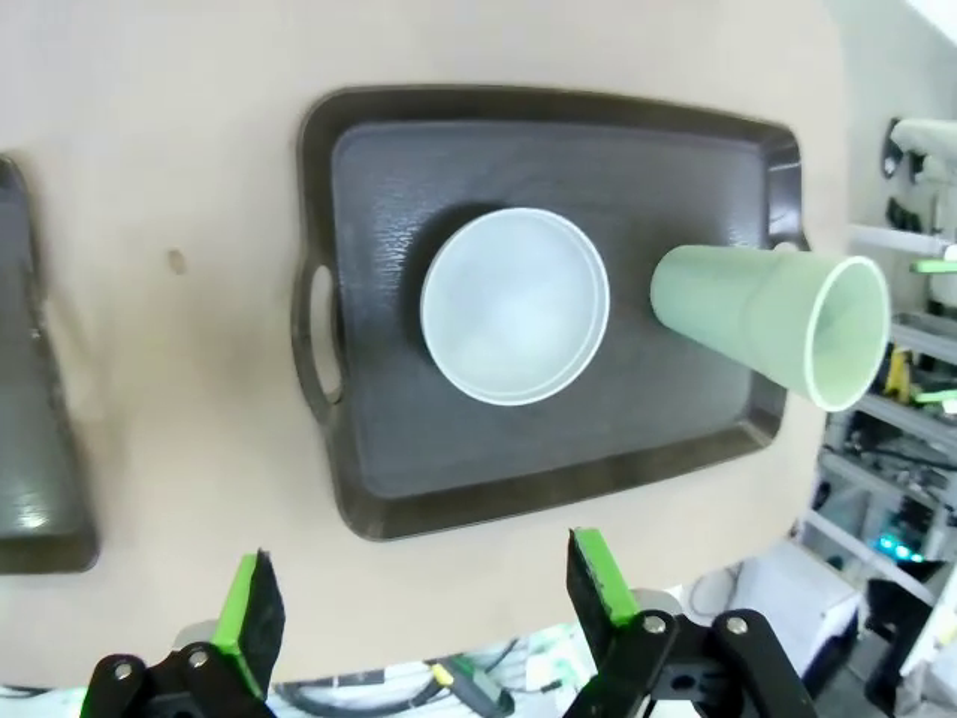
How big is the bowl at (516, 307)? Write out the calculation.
Real size ≈ 11.6 cm
Edges: (515, 208), (515, 406)
Size in the image = 406 - 208 = 198 px
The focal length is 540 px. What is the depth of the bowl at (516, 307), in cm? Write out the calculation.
Depth = focal length × real size / size in the image = 540 × 11.6 / 198 = 31.6 cm
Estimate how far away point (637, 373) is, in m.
0.404
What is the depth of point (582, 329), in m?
0.331
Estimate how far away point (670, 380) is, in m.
0.415
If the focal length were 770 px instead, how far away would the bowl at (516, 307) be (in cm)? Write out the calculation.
Depth = focal length × real size / size in the image = 770 × 11.6 / 198 = 45.1 cm
